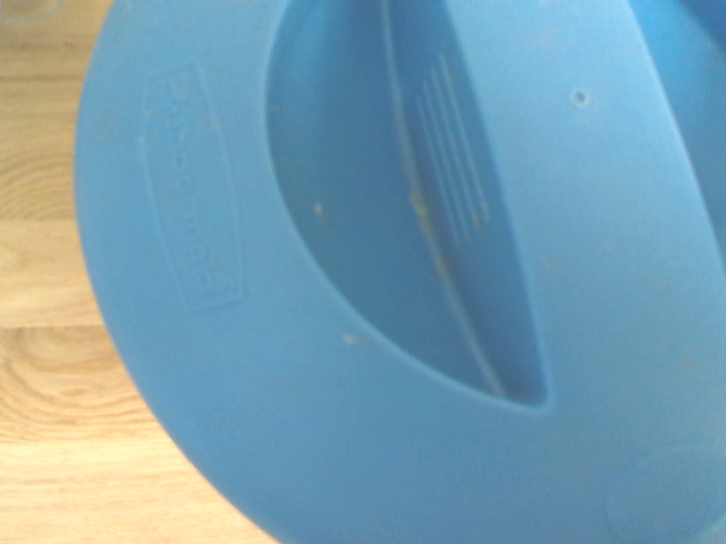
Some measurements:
<question>What's the z-distance of the point at x=31, y=152 from the camera? Report lengths in m. No need to be exact. Leave out the unit.</question>
<answer>0.28</answer>
<question>Does the point at x=84, y=442 fall at a range of less than 0.7 meters from the camera? Write 1 for yes and 0 for no.</question>
<answer>1</answer>
<question>Guess how far the point at x=22, y=425 is from the lens. Report lengths in m. No need to be exact. Leave out the unit.</question>
<answer>0.27</answer>
